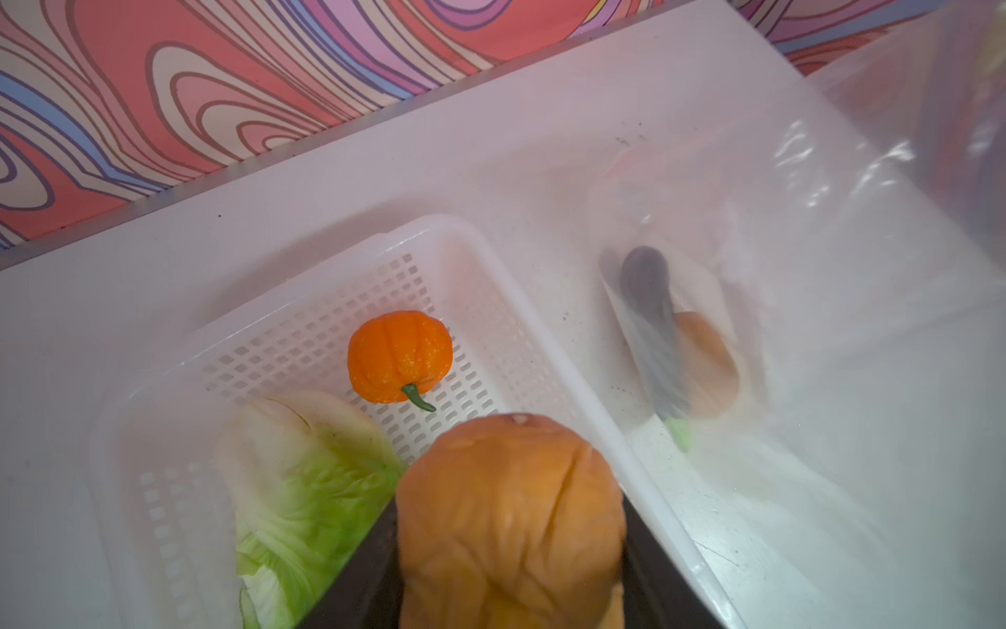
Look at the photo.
[request] Find a small orange pumpkin and give the pixel. Don't guess: give can't see it if it isn't shown.
[reply] <400, 357>
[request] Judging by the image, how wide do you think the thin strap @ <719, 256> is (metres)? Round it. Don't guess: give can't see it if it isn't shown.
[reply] can't see it
